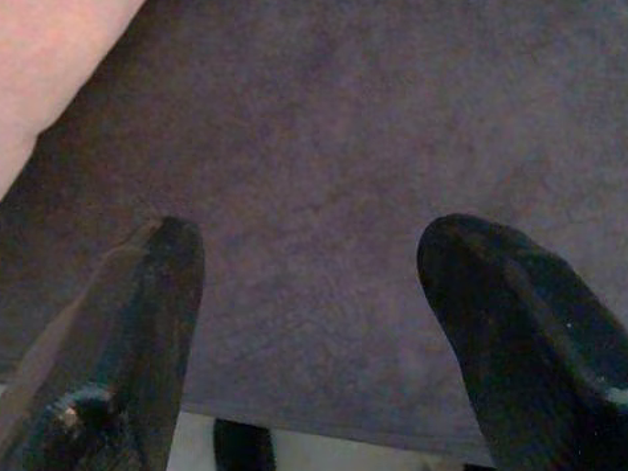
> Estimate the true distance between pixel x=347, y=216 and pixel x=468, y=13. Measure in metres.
Around 0.130 m
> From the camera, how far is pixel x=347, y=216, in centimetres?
Around 27.1 cm
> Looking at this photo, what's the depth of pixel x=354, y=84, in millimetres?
Around 275 mm
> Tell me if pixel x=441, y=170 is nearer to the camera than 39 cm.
Yep
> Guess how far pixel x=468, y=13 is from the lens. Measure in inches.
Around 11.3 in
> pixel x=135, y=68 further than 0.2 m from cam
Yep
